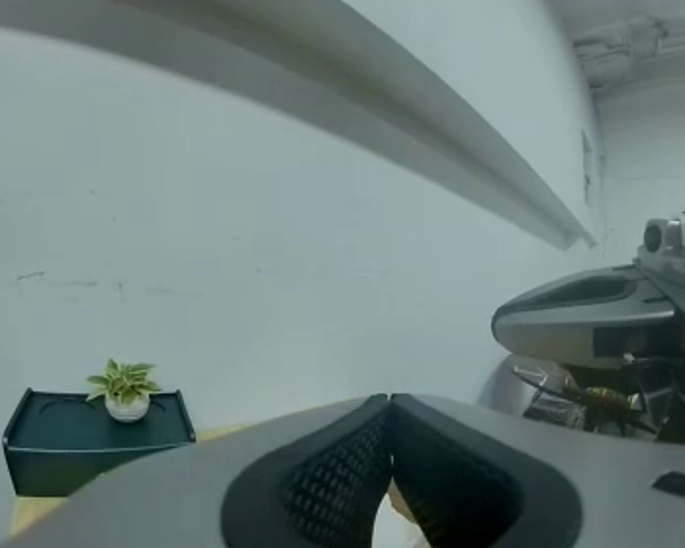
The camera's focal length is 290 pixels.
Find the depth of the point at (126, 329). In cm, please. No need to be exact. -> 41
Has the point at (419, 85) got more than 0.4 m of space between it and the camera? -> Yes.
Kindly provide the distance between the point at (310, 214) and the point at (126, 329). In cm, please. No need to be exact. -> 38
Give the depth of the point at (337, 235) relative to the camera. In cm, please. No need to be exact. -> 62
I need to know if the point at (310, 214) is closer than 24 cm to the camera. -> No.
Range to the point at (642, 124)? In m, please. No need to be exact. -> 1.71
